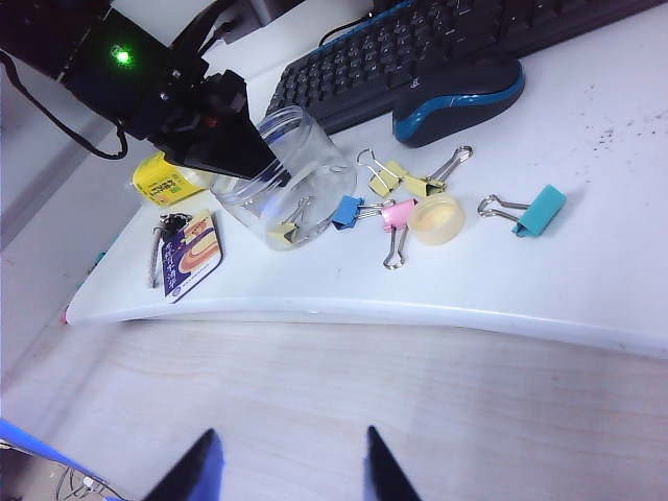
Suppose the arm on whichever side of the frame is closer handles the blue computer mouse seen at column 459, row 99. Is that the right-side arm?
Yes
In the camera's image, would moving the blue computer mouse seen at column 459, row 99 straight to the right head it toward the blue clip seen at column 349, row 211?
No
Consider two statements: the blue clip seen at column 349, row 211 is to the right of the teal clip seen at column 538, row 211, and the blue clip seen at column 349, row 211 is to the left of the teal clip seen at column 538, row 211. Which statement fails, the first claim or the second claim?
The first claim
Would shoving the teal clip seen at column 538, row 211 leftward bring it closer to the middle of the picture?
Yes
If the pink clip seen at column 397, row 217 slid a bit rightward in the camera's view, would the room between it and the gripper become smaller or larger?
Larger
